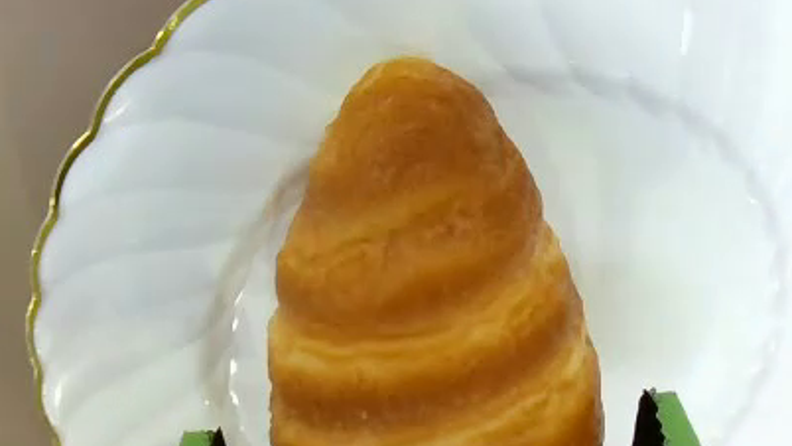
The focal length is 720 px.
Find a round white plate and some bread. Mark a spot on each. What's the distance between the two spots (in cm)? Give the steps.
Round white plate: at (729, 182), depth ≈ 14.5 cm
Bread: at (432, 342), depth ≈ 11.8 cm
Offset across the image ≈ 7.5 cm
Depth offset = 14.5 - 11.8 = 2.7 cm
Straight-line distance = √(offset across the image² + depth offset²) = √(7.5² + 2.7²) = 8.0 cm
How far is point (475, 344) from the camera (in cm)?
11.8
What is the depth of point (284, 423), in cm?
13.2
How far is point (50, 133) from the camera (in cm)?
13.7
